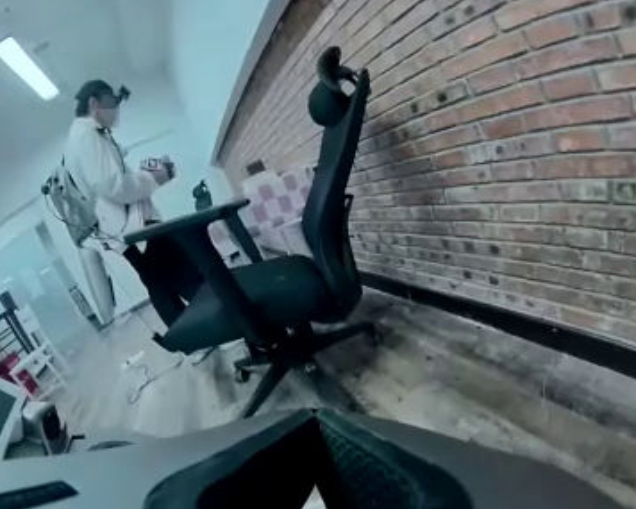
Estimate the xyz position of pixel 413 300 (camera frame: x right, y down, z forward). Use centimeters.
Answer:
(45.3, 21.6, 122.0)

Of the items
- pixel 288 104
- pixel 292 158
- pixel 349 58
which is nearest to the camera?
pixel 349 58

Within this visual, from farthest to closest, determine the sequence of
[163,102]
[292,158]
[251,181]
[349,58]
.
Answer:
[163,102]
[251,181]
[292,158]
[349,58]

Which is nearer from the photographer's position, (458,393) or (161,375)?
(458,393)

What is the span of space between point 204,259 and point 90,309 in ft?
14.031

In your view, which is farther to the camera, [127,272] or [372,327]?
[127,272]

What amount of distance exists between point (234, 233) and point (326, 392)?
0.721 meters

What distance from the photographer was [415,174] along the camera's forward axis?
2.954 feet

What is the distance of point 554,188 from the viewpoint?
0.517 metres

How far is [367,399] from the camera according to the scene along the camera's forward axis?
0.798m

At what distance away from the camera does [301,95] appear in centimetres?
124.8

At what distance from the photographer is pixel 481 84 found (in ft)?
1.836

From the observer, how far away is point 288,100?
1.362m

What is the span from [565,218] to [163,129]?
425.6cm

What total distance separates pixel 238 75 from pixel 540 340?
1919 millimetres

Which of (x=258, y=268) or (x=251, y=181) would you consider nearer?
(x=258, y=268)

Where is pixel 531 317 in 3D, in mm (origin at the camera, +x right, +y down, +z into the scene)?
(671, 185, 700)

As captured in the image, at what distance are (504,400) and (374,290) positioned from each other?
0.929 metres

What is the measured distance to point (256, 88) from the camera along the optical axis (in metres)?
1.594

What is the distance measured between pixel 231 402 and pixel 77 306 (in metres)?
3.881

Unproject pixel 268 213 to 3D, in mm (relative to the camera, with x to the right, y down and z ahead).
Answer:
(-239, -202, 1300)

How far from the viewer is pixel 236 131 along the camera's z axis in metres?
2.349

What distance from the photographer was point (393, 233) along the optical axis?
1.155 metres
